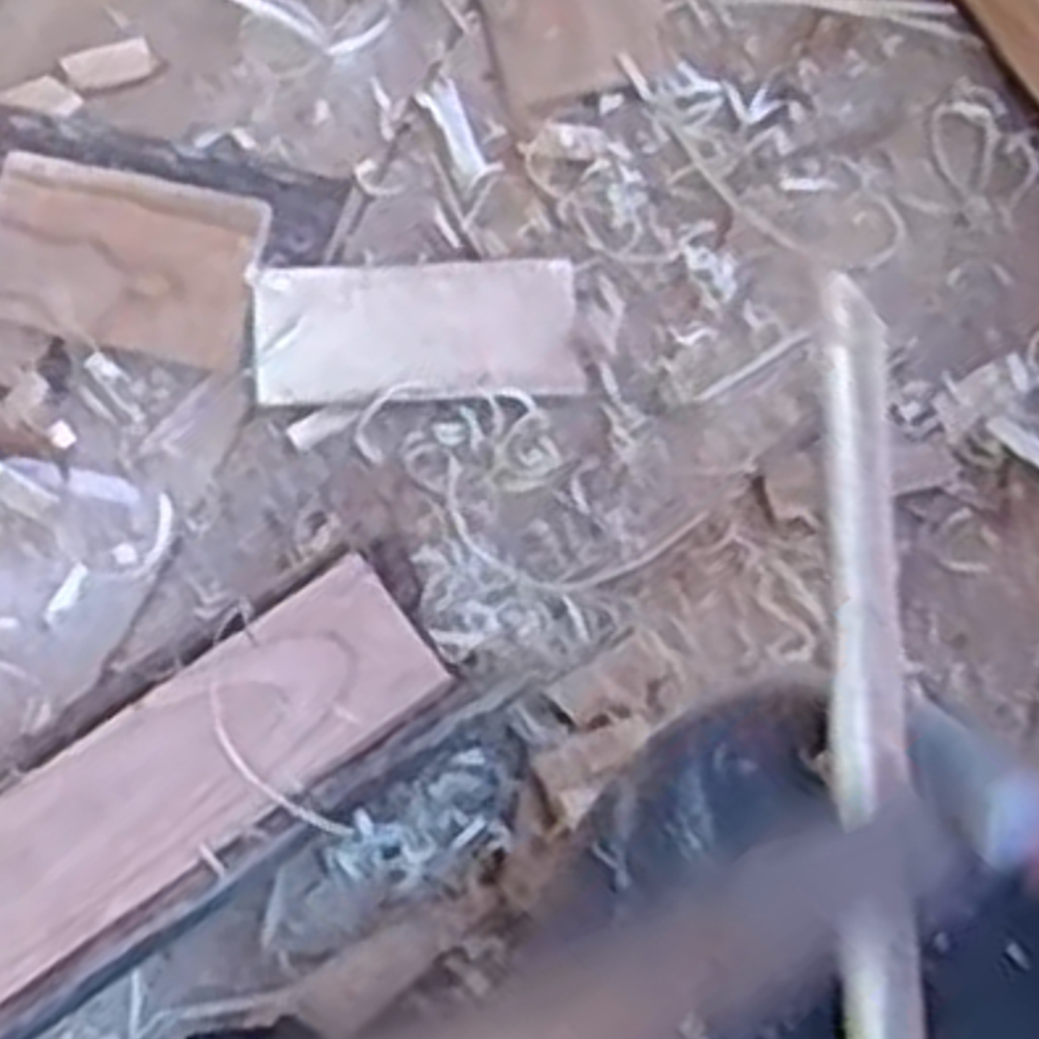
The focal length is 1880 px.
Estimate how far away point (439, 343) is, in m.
0.783
